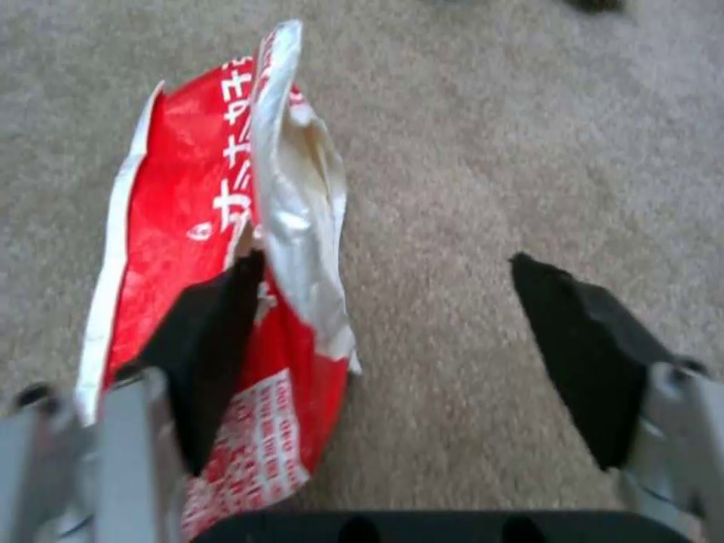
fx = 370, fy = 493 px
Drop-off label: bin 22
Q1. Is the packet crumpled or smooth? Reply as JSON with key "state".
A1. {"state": "crumpled"}

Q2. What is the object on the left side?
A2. It is a red and white plastic packet with white printed text.

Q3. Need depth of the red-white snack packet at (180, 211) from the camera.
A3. 139 millimeters

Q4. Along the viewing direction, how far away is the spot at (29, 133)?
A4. 164 millimeters

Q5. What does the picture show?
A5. A crumpled red and white packet with white lettering lies on a grey-beige carpet-like surface, between the black-tipped fingers of a gripper.

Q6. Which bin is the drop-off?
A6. Bin 22

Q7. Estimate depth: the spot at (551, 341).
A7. 110 millimeters

